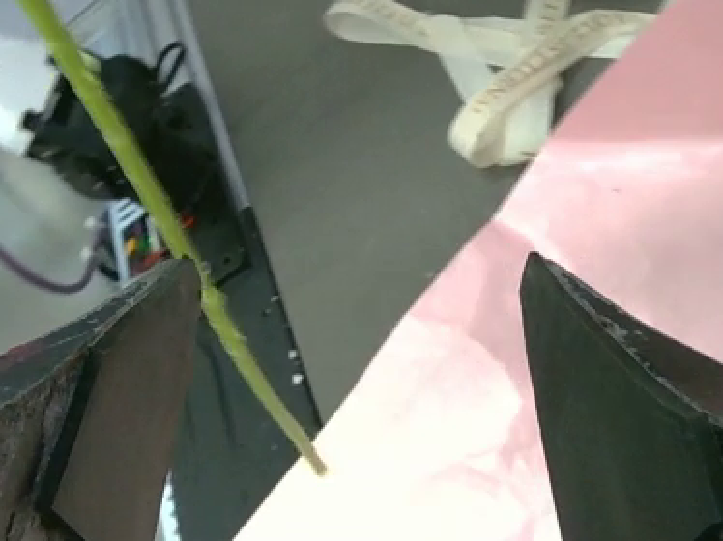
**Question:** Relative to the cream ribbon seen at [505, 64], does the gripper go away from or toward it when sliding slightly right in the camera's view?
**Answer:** toward

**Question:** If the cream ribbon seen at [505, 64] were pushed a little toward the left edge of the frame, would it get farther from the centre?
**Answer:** no

